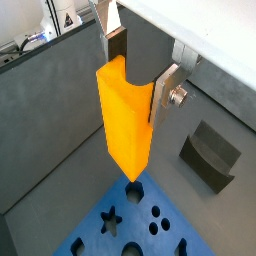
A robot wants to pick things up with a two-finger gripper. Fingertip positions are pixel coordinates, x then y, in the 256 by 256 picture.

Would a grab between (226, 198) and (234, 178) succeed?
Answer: No

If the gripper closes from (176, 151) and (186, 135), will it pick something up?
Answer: No

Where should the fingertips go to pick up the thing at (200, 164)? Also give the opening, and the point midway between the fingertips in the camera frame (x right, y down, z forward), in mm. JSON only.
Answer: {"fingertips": [[191, 168], [200, 149]], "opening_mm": 55, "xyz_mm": [185, 58, 406]}

